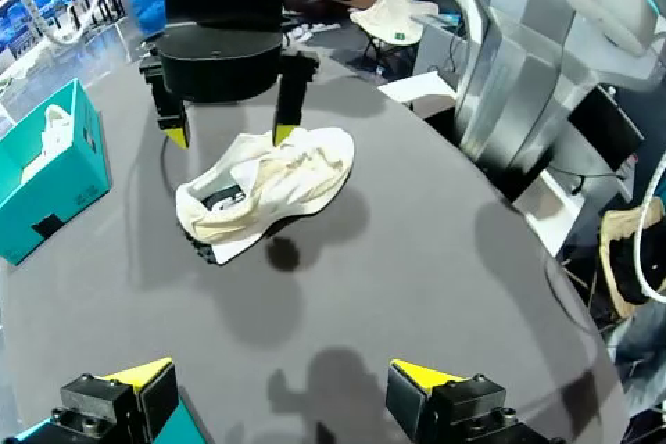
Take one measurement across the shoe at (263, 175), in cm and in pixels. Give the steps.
True size ≈ 12.6 cm
Opposite edges: (241, 135), (286, 217)
Size in the image = √((286 − 241)² + (217 − 135)²) = 94 px
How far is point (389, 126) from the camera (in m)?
0.508
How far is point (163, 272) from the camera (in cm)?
40.3
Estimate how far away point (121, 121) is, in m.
0.578
